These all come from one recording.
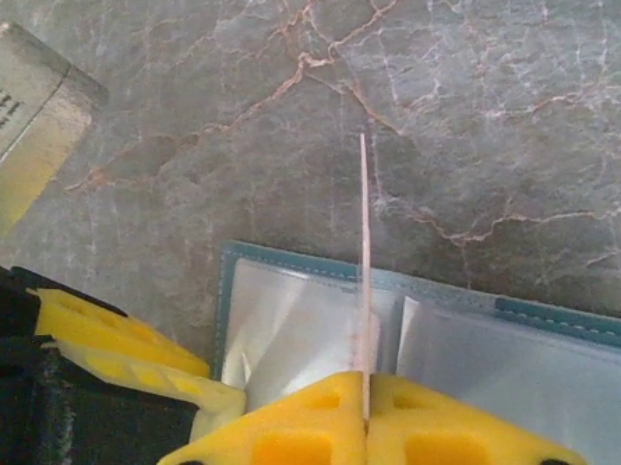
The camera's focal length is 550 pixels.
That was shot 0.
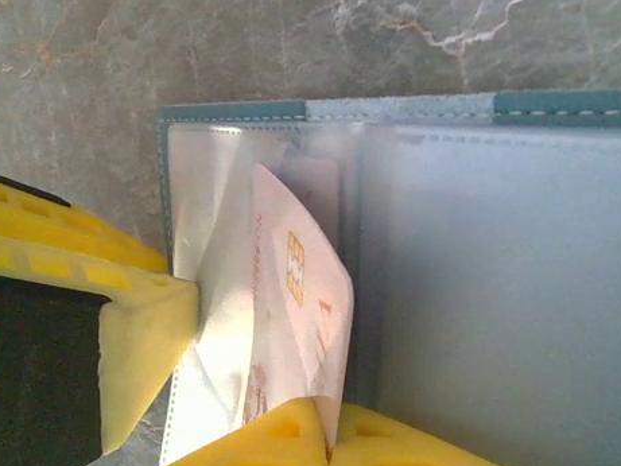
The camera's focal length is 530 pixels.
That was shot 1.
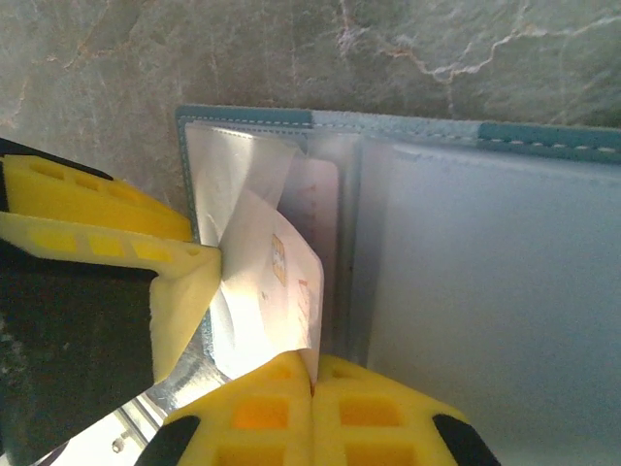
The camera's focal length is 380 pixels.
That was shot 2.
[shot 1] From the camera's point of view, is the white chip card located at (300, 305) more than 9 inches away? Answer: no
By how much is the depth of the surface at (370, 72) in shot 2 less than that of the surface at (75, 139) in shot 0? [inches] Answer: 0.8 inches
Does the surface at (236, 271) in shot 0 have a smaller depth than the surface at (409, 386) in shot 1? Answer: no
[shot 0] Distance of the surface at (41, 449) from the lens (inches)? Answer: 4.7 inches
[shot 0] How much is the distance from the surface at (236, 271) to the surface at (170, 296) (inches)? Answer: 1.6 inches
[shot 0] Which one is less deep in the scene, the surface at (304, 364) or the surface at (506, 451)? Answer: the surface at (506, 451)
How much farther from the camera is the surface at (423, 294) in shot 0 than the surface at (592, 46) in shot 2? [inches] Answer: 3.1 inches
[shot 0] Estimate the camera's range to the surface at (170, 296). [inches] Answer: 8.4 inches
